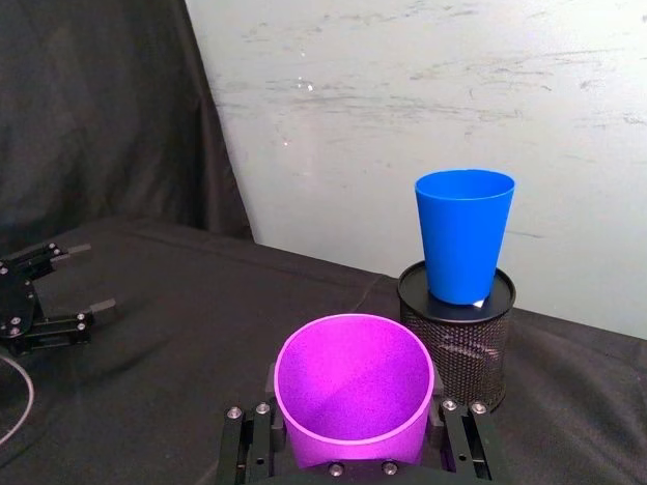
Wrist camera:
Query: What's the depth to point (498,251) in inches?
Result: 10.8 inches
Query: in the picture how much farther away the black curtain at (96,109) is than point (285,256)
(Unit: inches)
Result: 6.9 inches
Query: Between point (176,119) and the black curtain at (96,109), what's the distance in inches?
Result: 6.2 inches
